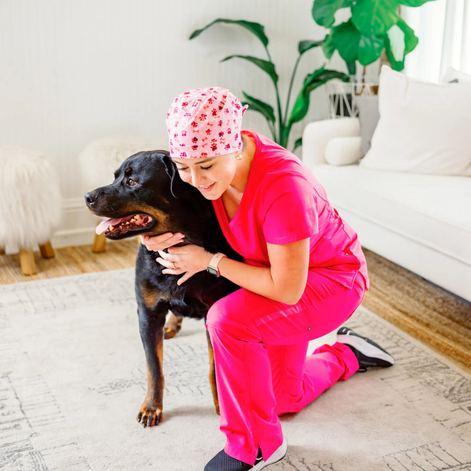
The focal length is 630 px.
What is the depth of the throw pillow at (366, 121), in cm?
319.9
